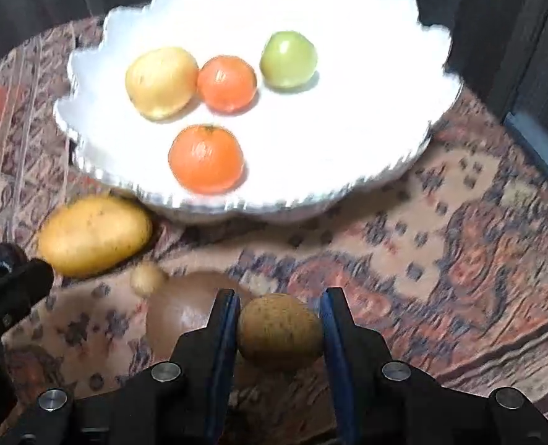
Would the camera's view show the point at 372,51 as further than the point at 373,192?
Yes

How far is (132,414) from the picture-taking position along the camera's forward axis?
2.53 inches

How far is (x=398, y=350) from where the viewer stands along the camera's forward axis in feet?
0.633

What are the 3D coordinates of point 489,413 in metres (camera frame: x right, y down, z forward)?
(0.044, 0.040, 0.063)

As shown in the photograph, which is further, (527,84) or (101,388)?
(527,84)

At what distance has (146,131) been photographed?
0.278m

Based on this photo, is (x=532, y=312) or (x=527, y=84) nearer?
(x=532, y=312)

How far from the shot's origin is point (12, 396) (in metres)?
0.084

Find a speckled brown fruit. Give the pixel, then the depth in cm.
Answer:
(280, 332), 10.6 cm

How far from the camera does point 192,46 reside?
0.320 m

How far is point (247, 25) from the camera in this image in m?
0.328

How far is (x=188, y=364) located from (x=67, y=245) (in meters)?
0.162

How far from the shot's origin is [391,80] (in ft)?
0.875

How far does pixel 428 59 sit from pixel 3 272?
0.285 m

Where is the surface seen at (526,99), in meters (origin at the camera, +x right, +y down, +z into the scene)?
(0.276, -0.130, 0.334)

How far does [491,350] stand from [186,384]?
0.181m

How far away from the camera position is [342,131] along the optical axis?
0.269 meters

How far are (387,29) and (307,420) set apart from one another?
0.288 meters
